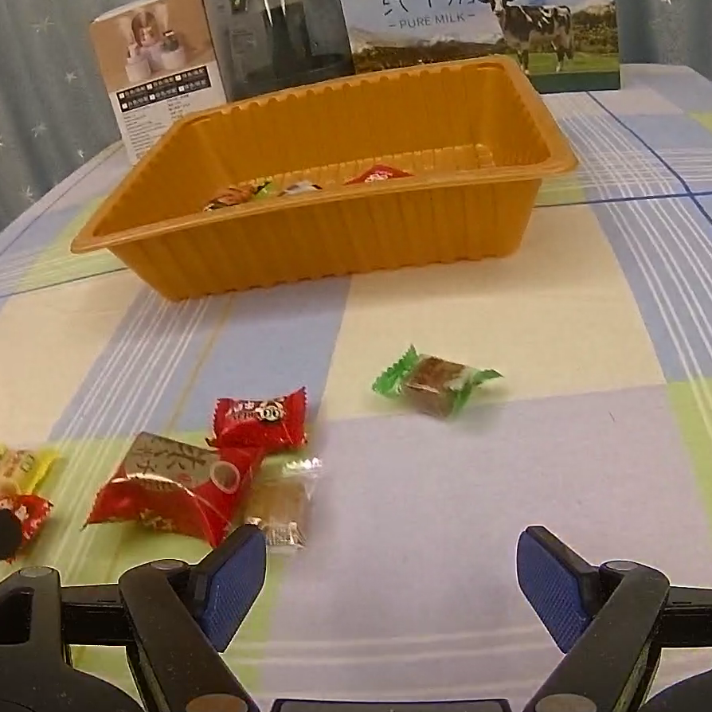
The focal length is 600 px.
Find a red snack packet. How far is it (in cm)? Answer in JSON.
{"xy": [270, 424], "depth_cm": 22.8}
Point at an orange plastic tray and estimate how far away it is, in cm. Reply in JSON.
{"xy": [478, 140], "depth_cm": 42.0}
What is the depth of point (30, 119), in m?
0.777
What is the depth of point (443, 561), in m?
0.187
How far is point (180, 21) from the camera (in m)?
0.498
